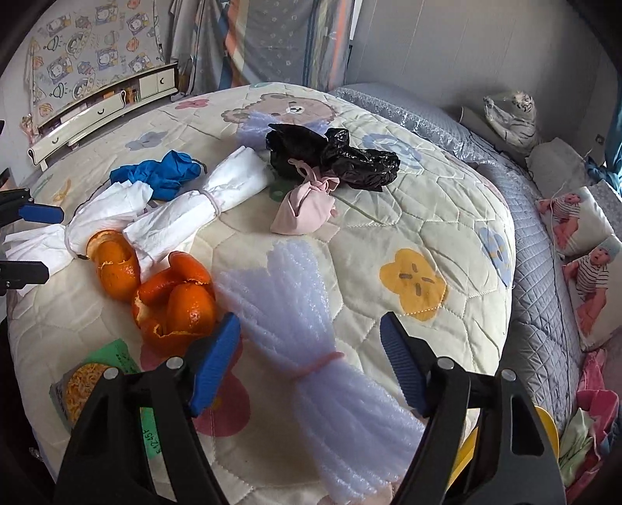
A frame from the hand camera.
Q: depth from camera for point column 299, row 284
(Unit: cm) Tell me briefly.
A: About 12.6 cm.
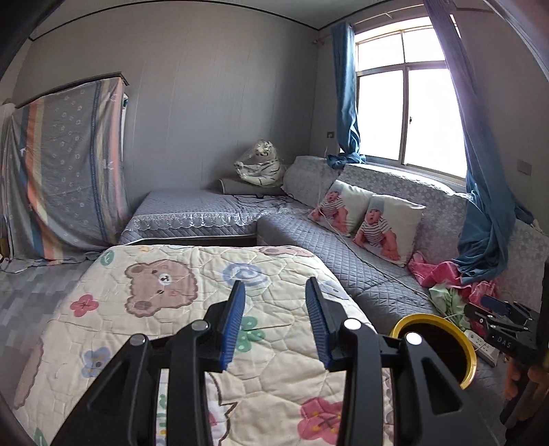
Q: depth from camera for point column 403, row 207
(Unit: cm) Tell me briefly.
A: About 102.9 cm.
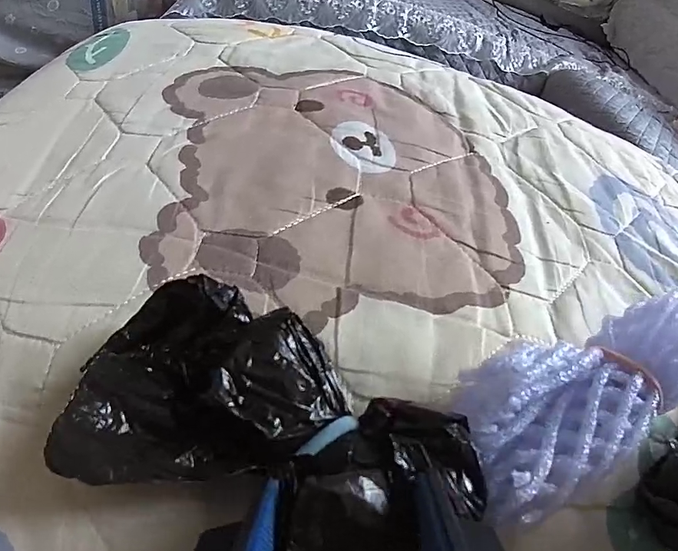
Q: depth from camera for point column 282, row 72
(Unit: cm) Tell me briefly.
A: About 30.9 cm.
